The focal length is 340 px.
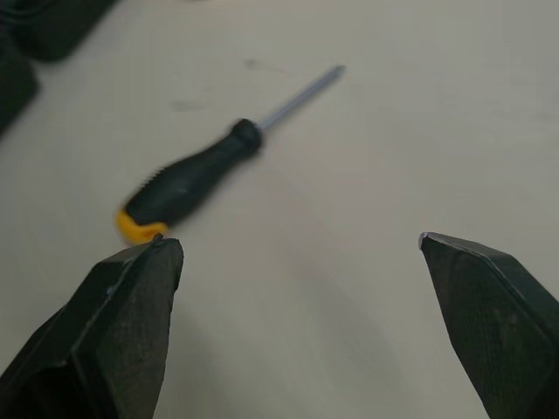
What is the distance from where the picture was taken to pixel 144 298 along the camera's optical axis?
7.0 cm

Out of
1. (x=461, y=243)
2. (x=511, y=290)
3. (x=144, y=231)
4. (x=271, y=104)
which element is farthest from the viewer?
(x=271, y=104)

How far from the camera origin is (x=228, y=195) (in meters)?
0.17

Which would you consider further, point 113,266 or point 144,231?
point 144,231

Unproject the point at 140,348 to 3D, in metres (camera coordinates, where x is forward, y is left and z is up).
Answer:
(0.066, 0.027, -0.026)

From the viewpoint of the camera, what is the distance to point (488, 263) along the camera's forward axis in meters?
0.07

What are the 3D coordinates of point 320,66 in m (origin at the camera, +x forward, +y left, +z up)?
(0.210, -0.025, 0.090)

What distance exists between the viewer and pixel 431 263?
0.09 metres

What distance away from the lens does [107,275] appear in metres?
0.07

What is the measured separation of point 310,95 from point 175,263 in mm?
143

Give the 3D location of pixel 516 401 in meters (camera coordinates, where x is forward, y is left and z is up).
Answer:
(0.060, -0.042, -0.034)

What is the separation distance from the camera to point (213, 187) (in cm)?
17.5

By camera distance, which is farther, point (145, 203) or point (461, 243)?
point (145, 203)

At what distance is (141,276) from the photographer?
69 mm

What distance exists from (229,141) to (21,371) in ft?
0.46

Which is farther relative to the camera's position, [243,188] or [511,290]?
[243,188]

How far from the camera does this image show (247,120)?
18.1cm

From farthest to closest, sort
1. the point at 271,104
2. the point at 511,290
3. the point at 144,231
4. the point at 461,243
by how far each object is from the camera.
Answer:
the point at 271,104
the point at 144,231
the point at 461,243
the point at 511,290

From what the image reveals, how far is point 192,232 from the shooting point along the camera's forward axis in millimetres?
166

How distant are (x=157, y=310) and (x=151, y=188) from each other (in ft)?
0.32

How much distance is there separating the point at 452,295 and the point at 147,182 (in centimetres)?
14.1
